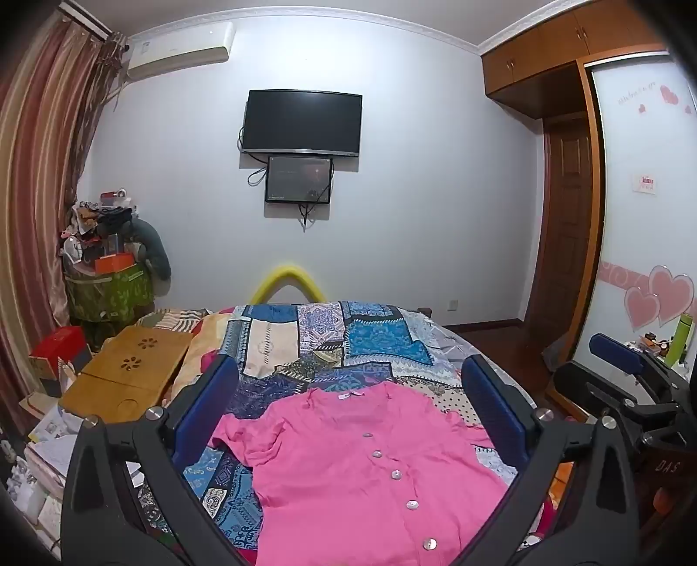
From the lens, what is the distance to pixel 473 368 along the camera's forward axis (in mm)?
106

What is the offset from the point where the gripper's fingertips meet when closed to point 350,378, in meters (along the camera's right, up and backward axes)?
(0.001, -0.190, -0.456)

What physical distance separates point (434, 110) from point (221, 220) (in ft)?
5.52

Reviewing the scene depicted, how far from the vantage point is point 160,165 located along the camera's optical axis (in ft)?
4.45

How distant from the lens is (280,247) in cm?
167.8

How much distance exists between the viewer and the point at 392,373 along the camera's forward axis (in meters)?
0.63

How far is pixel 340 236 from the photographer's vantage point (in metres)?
1.74

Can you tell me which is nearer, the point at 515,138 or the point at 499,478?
the point at 499,478

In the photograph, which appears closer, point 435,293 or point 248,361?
point 248,361

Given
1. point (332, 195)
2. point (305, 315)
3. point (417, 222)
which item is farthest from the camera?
point (417, 222)

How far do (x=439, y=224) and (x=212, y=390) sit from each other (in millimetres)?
1953

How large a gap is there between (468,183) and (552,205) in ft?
2.91

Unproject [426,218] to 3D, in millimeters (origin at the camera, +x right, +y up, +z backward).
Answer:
(549, 441, -1817)

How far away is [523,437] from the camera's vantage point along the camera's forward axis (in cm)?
6.2

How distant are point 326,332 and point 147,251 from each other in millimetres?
1333

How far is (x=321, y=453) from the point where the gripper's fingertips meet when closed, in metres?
0.33

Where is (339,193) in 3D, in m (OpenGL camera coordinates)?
(-0.064, 0.558, -1.659)

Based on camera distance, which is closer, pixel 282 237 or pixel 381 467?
pixel 381 467

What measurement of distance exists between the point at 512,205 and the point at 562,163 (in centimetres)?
65.5

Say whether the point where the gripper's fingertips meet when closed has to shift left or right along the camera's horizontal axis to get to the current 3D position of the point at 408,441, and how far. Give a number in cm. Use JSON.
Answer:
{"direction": "right", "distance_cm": 10.3}

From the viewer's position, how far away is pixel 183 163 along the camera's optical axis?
4.574ft

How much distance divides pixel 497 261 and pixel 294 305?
181.4 centimetres

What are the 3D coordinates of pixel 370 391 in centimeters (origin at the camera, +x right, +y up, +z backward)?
(4.4, -23.5, -53.4)

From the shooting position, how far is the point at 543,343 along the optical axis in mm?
1876

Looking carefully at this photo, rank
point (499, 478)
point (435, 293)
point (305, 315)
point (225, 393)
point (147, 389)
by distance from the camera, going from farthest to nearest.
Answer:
point (435, 293)
point (305, 315)
point (147, 389)
point (499, 478)
point (225, 393)

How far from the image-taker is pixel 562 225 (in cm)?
170.2

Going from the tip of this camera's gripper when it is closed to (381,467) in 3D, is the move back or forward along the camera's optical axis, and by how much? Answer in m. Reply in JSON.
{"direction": "forward", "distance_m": 0.174}
